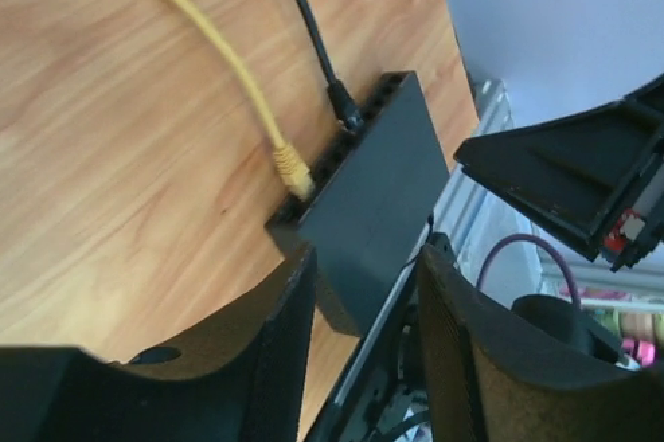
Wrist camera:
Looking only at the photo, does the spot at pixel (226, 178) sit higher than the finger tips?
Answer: Yes.
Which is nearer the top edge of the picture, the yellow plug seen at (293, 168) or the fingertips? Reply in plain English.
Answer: The yellow plug seen at (293, 168) is closer to the top edge than the fingertips.
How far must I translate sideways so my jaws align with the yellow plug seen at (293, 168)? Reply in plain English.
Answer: Lining my fingers up with the yellow plug seen at (293, 168) takes a sideways move of 4.0 cm to the left.
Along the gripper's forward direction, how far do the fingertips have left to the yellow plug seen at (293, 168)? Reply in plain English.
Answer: The axial distance from the jaws to the yellow plug seen at (293, 168) is 11.0 cm.
